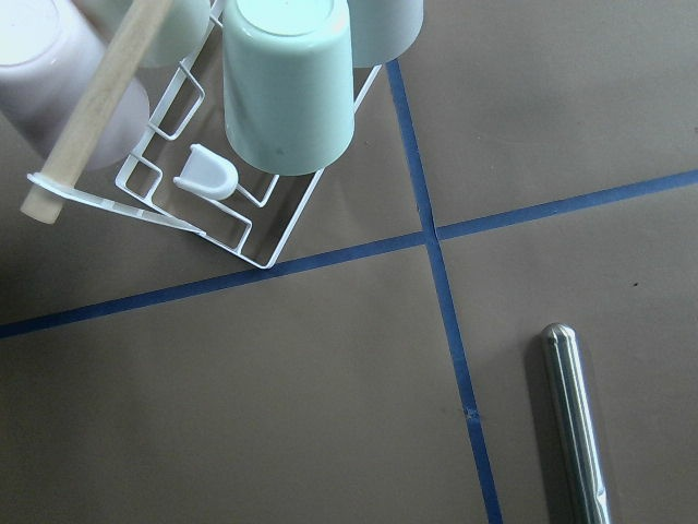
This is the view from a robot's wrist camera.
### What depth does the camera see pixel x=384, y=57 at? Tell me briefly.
Close to 28.8cm.

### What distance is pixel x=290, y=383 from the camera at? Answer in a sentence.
That's 37.5cm.

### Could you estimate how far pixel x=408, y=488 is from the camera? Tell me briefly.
Roughly 37.0cm from the viewpoint.

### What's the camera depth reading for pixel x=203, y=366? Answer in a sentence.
The camera is 37.8cm from pixel x=203, y=366.

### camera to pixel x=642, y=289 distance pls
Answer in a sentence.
It's roughly 36.5cm from the lens.

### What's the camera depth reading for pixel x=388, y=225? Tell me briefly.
Maybe 37.4cm.

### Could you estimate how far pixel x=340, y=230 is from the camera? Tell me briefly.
Around 37.6cm.

